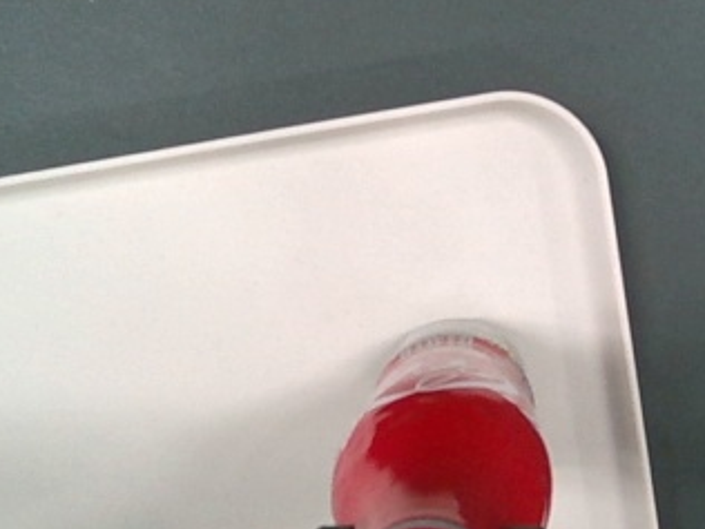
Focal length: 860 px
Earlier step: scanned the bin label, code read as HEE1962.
(1) Quick one: the point at (x=442, y=460) or the tray at (x=88, y=391), which is farther out from the camera?
Solution: The tray
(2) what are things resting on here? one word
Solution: Tray
(3) depth from camera for the point at (x=485, y=92)
Solution: 27.2 centimetres
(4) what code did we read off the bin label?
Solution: The bin label code was HEE1962.
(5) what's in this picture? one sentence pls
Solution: A clear and red bottle-like container sits near the corner of a white tray on a dark grey surface.
(6) please estimate depth for the point at (x=112, y=418)
Solution: 29.9 centimetres
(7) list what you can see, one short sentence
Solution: I can see a red and clear bottle-like object, a white tray and a dark grey surface.
